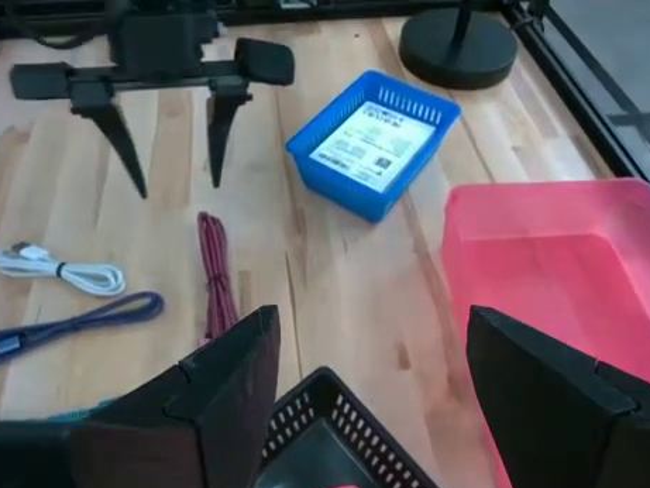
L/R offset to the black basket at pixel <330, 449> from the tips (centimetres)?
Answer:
1.7 cm left to line up with the black basket at pixel <330, 449>.
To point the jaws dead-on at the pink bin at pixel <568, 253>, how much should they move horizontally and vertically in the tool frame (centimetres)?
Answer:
The sideways and vertical offset from the gripper's axis to the pink bin at pixel <568, 253> is 20.6 cm right and 9.7 cm down.
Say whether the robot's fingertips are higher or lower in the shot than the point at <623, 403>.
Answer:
The robot's fingertips are higher in the shot.
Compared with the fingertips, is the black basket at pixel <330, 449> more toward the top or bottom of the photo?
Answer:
The black basket at pixel <330, 449> is nearer the bottom of the photo than the fingertips.
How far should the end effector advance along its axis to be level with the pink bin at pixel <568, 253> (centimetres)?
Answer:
30.9 cm or so.
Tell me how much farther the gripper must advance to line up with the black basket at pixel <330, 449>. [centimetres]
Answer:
15.9 cm forward.
